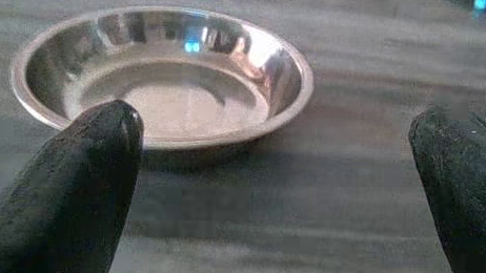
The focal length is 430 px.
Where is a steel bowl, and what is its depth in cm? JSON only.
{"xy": [213, 82], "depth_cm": 24.9}
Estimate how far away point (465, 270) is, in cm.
7.7
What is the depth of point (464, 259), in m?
0.077
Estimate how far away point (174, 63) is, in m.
0.261
